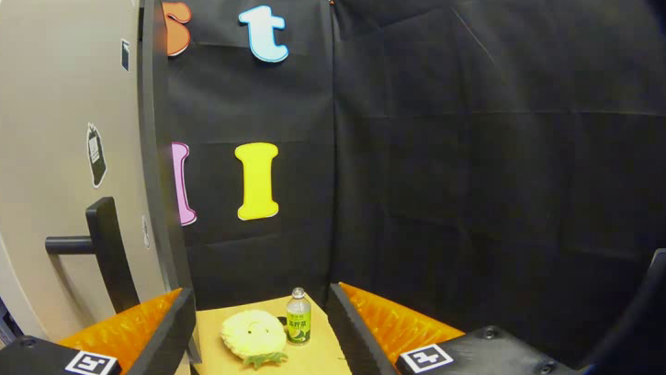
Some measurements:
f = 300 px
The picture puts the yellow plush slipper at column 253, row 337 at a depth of 57.4 cm.
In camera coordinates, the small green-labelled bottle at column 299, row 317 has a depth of 60.4 cm.
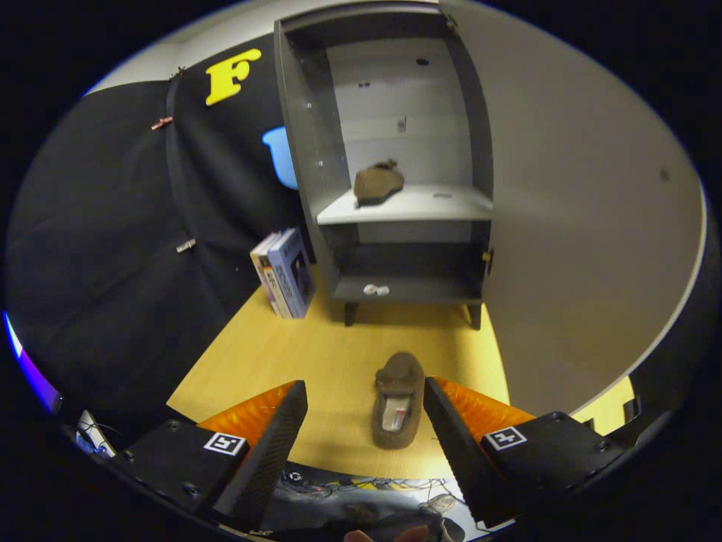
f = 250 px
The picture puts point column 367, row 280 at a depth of 58.5 cm.
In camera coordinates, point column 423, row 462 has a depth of 27.1 cm.
